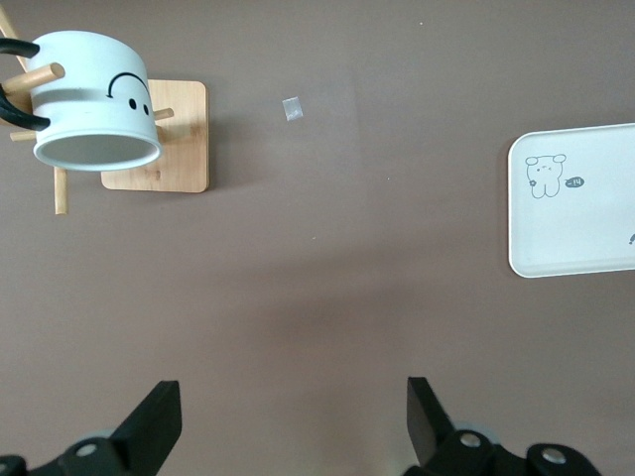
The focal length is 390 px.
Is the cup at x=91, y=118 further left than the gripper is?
Yes

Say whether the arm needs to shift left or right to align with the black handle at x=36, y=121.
left

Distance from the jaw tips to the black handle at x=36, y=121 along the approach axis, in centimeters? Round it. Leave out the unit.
13

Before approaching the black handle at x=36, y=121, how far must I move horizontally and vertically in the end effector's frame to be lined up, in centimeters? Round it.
left by 20, up by 14

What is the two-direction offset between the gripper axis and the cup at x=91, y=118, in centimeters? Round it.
left by 16, up by 14

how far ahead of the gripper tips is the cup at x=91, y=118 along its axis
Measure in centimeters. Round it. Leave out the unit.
14

